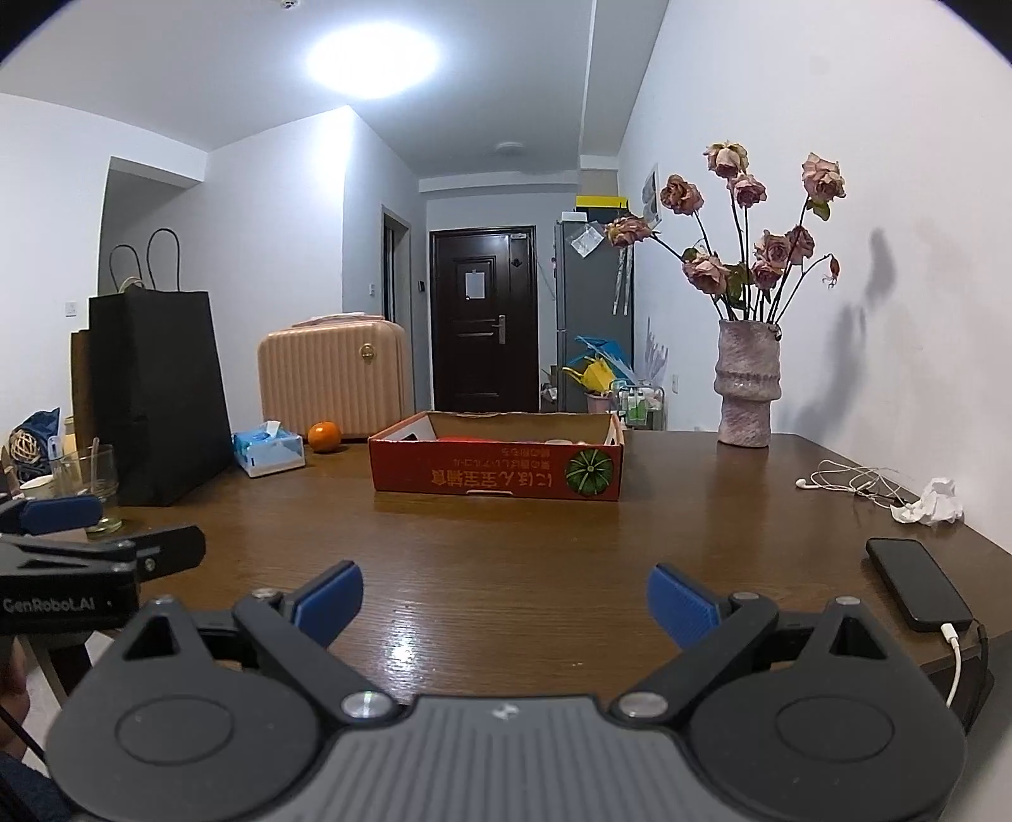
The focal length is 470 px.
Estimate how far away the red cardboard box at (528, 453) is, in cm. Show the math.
Actual size ≈ 32.3 cm
Edge pixels: (369, 448), (622, 457)
Size in the image = √((622 − 369)² + (457 − 448)²) = 253 px
Distance = focal length × actual size ÷ size in the image = 470 × 32.3 ÷ 253 = 60.0 cm
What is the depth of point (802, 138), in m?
0.725
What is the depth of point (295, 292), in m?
2.924
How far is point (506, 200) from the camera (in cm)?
468.5
